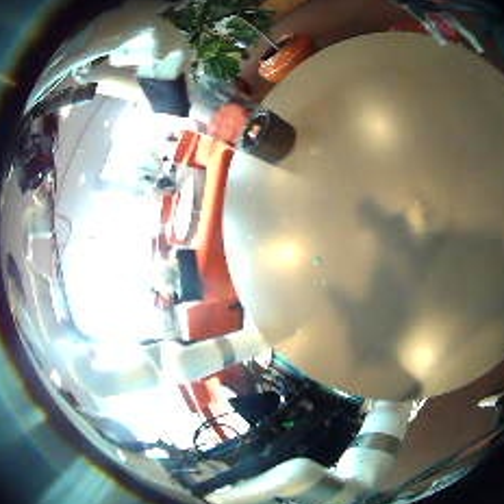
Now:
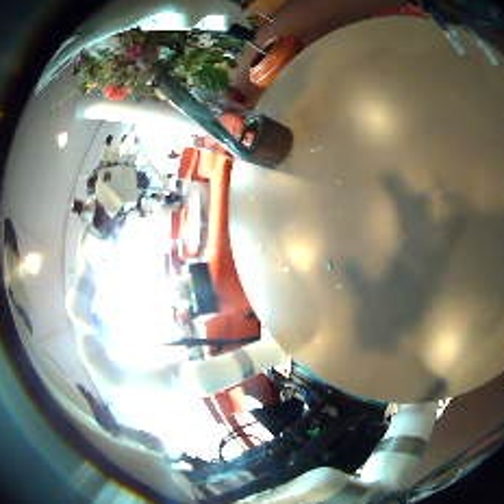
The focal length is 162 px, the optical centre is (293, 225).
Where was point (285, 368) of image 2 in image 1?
[265, 359]
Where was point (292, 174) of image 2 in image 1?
[291, 173]
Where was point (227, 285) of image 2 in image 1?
[212, 274]
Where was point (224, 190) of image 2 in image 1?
[221, 179]
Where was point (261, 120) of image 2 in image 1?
[268, 116]
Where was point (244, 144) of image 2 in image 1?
[249, 137]
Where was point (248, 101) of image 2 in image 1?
[256, 93]
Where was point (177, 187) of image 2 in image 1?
[171, 172]
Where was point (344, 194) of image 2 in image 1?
[340, 198]
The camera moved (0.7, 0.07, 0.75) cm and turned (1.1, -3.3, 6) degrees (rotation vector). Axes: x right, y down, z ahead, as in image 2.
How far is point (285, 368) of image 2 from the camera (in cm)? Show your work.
Match in image 1: (265, 359)
Lens distortion: too large to triangulate
Estimated depth ~ 42.4 cm
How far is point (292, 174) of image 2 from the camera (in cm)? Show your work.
Match in image 1: (291, 173)
Lens distortion: small
With the camera's turn undone = (291, 173) rotated by (-1.1, 3.3, -6) degrees = (295, 176)
Parallax in x = 295 - 292 = 3 px, too small to triangulate
Estimated depth ~ 35.4 cm
